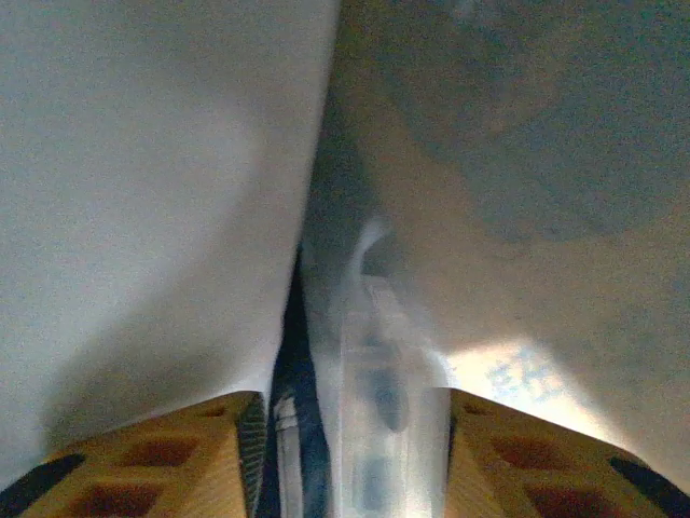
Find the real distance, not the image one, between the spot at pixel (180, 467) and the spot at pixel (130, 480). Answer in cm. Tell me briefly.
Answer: They're about 0.6 centimeters apart.
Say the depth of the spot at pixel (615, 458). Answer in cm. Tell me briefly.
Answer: Depth: 6.3 centimeters.
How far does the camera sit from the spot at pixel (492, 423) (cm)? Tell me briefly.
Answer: 7.4 centimeters from the camera.
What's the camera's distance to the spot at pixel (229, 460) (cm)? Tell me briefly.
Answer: The spot at pixel (229, 460) sits about 6.8 centimeters away.
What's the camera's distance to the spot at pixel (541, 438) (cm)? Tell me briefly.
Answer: 7.0 centimeters.
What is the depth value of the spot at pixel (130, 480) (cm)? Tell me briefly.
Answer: Somewhere near 5.8 centimeters.
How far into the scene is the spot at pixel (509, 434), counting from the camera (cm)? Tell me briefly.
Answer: Around 7.1 centimeters.
